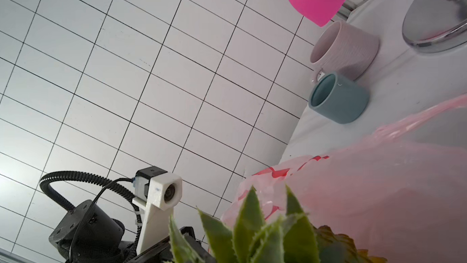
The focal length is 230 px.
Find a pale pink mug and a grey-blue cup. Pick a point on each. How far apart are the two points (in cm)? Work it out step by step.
Pale pink mug: pixel (345, 50), depth ≈ 44.3 cm
Grey-blue cup: pixel (338, 98), depth ≈ 40.8 cm
Gap in the image plane ≈ 10.0 cm
Depth gap = 44.3 - 40.8 = 3.5 cm
Straight-line distance = sqrt(gap in the image plane^2 + depth gap^2) = sqrt(10.0^2 + 3.5^2) = 10.6 cm
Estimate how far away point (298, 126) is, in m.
0.624
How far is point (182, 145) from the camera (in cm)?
65.9
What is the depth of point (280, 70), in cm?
66.9
